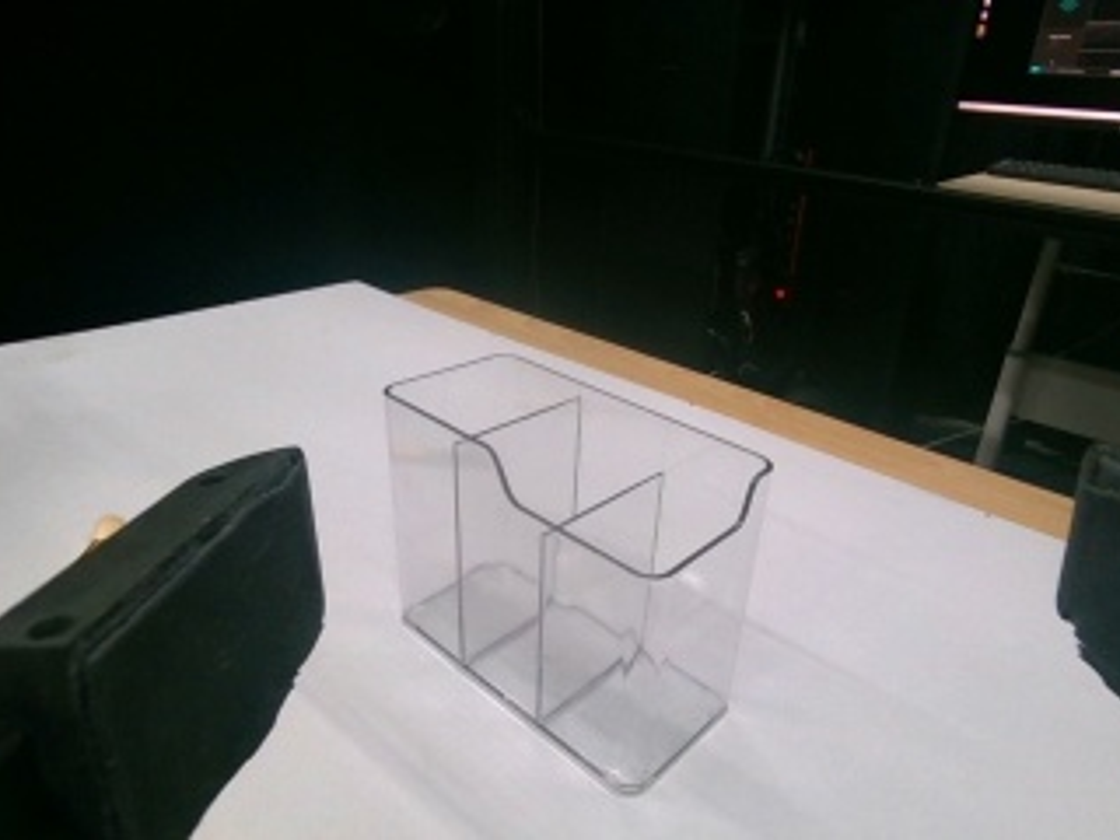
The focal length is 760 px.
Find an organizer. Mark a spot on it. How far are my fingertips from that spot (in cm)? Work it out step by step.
Where the fingertips would meet: at (677, 478), depth ≈ 11.2 cm
Organizer: at (579, 561), depth ≈ 21.8 cm
Forward = object depth - fingertip depth = 21.8 - 11.2 = 10.6 cm
Right of the fingertips ≈ -2.0 cm
Down from the fingertips ≈ 3.2 cm
Distance = √(forward² + right² + down²) = √(10.6² + (-2.0)² + 3.2²) = 11.3 cm
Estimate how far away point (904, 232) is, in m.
1.710
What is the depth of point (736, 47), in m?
1.475
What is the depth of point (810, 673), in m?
0.297
